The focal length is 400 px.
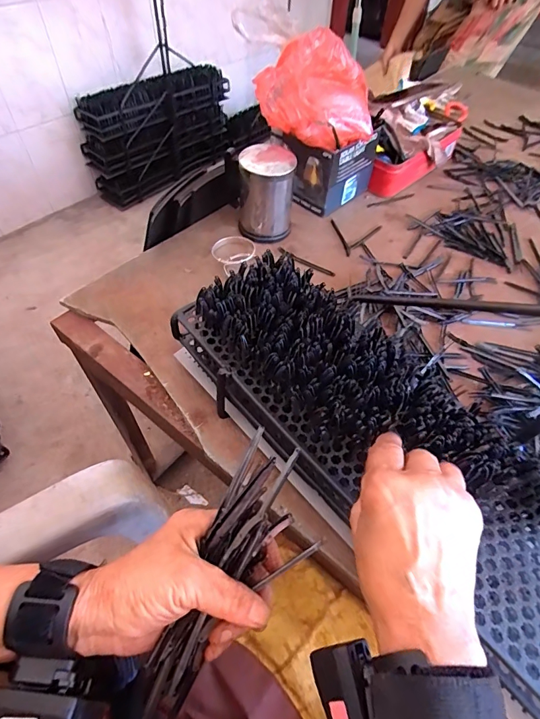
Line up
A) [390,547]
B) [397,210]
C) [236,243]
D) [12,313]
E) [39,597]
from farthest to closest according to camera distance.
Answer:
1. [12,313]
2. [397,210]
3. [236,243]
4. [39,597]
5. [390,547]

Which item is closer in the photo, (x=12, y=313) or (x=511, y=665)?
(x=511, y=665)

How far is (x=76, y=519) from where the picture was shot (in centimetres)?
29.7

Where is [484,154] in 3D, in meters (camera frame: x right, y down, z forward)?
(0.433, -0.413, 0.806)

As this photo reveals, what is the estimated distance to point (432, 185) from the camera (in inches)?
29.46

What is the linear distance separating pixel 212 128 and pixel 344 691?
1890 mm

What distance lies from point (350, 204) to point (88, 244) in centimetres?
109.8

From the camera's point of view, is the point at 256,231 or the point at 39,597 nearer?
the point at 39,597

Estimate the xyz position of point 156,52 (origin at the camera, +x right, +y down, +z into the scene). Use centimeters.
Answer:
(-37.5, -101.8, 132.4)

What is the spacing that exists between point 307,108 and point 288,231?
17.1 cm

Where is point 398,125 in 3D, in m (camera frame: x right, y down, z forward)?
(0.234, -0.427, 0.727)

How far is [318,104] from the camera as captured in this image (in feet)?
1.932

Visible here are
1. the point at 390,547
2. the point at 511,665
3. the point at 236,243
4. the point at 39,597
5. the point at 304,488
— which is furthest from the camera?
the point at 236,243

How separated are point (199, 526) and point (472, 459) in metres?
0.196

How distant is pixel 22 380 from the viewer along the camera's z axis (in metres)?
1.094

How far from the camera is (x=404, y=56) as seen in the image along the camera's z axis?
1.570 m

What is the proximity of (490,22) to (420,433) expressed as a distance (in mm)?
1645

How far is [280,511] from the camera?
371 millimetres

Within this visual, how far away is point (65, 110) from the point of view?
1296mm

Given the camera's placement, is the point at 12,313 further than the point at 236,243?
Yes

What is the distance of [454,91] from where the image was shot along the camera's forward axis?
3.160 feet

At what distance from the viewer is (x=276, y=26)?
1.832 ft

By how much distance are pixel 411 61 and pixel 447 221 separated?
133.7 centimetres
